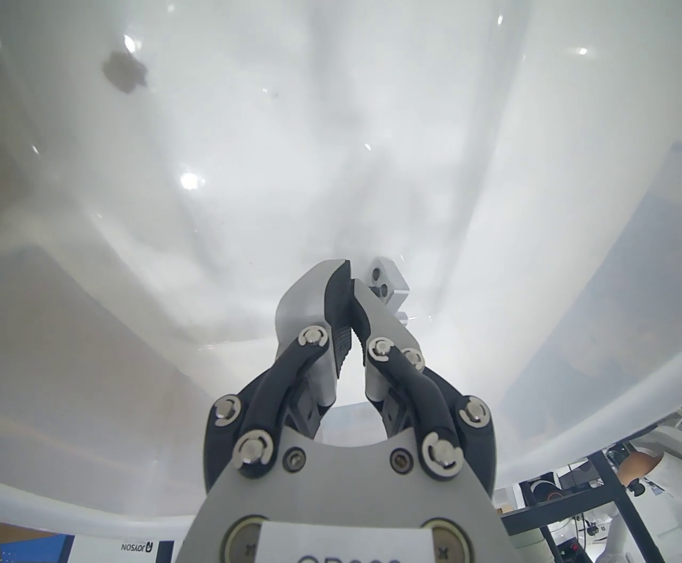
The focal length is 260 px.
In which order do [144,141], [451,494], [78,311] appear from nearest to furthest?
1. [451,494]
2. [144,141]
3. [78,311]

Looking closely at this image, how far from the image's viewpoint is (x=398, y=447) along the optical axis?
6.2 cm

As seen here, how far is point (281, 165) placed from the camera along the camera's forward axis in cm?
10.0

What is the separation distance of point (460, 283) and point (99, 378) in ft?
0.667

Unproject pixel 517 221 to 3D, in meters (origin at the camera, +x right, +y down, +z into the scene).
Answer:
(0.096, -0.033, 0.134)

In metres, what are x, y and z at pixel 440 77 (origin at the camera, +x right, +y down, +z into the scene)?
(0.036, -0.073, 0.086)

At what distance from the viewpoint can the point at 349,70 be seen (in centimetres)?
8.2

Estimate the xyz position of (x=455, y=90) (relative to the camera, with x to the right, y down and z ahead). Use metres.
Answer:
(0.043, -0.070, 0.090)

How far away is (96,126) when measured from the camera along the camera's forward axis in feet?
0.264

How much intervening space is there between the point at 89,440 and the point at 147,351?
0.057 m

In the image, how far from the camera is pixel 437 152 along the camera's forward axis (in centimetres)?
10.5

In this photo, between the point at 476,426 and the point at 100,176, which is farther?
the point at 100,176

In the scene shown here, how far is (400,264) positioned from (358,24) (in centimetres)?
10.2

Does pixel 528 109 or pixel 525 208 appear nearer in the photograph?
pixel 528 109

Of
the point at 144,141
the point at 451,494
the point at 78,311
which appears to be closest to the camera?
the point at 451,494

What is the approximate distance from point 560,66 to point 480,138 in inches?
1.45

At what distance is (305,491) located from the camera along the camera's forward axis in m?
0.054

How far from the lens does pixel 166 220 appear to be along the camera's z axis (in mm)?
108

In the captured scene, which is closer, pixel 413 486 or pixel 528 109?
pixel 413 486

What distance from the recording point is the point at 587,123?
0.101 m

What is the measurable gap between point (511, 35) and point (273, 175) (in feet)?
0.320

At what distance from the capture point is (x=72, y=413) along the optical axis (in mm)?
99

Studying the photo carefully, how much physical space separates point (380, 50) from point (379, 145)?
0.030 m
